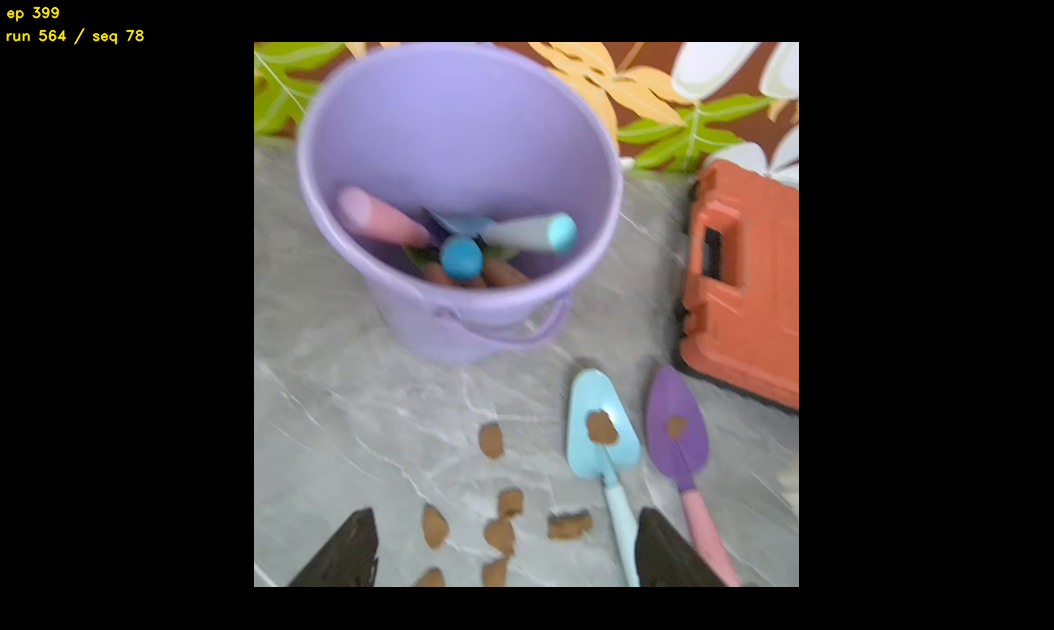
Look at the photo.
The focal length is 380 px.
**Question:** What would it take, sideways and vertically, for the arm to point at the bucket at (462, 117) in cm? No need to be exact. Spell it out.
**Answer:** Three centimetres left; eight centimetres up.

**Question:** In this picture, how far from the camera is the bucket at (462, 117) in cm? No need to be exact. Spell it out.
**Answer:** Thirty-two centimetres.

